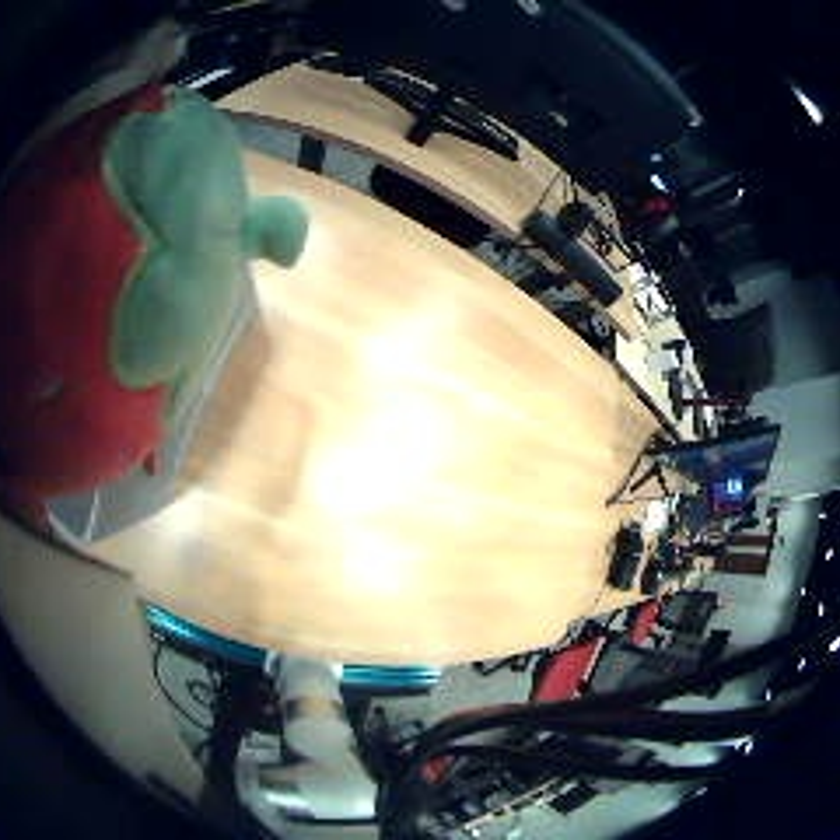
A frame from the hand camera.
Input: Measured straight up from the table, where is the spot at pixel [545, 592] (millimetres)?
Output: around 0mm
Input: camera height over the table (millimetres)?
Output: around 365mm
